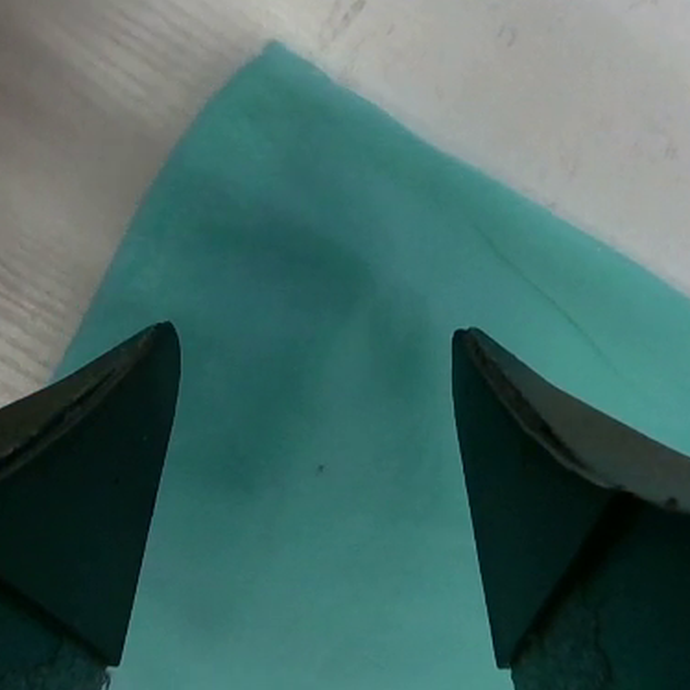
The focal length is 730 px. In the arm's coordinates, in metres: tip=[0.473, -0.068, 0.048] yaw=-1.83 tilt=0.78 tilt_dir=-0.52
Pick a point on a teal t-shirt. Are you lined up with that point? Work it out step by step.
Teal t-shirt: at (309, 249)
Where the gripper would land if lowered straight down: (293, 313)
Error right in the image ≈ 0.004 m
Error up in the image ≈ 0.016 m
Image right, in the arm's axes = (cos(yaw), sin(yaw)) = (cos(-1.83), sin(-1.83)) = (-0.256, -0.967)
Image up, in the arm's axes = (-sin(yaw), cos(yaw)) = (0.967, -0.256)
Move = error right × image right + error up × image up = 0.004 × (-0.256, -0.967) + 0.016 × (0.967, -0.256) = (0.014, -0.008) m
Target = tip + move = (0.473, -0.068) + (0.014, -0.008) = (0.487, -0.076) m
Distance to move = √(0.014² + (-0.008)²) = 0.016 m
Lined up (within 0.02 m)? 0.016 < 0.02, so yes
